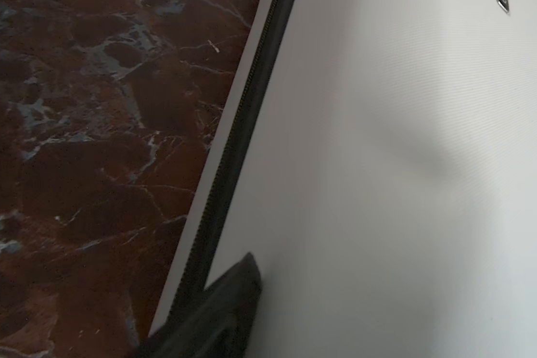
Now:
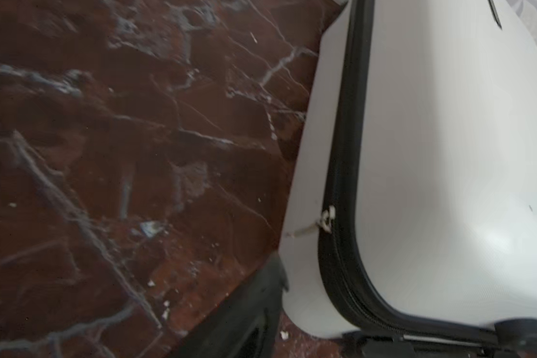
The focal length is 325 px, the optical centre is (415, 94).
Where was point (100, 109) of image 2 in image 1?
[57, 250]
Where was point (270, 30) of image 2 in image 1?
[232, 23]
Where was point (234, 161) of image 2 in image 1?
hidden
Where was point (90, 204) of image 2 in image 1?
out of view
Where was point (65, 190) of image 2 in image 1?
out of view
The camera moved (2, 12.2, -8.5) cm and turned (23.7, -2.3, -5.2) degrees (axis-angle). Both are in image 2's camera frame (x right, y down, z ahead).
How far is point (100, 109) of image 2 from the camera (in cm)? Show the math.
Same point in image 1: (57, 250)
Lens distortion: small, but non-square pixels can throw off triangulation
Depth ≈ 23.1 cm
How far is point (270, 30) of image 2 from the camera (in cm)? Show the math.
Same point in image 1: (232, 23)
Lens distortion: small
Corrected for the turn = (232, 23) rotated by (-23.7, 2.3, 5.2) degrees = (252, 144)
Parallax in y = 144 − 30 = 114 px
Pixels from centre = 144 − 94 = 50 px
Depth = (focal length × move down − pixels from centre × move ahead) ÷ parallax = (325 × 12.2 − 50 × (-8.5)) ÷ 114 = (3965 − (-425)) ÷ 114 = 4390 ÷ 114 = 38.5 cm
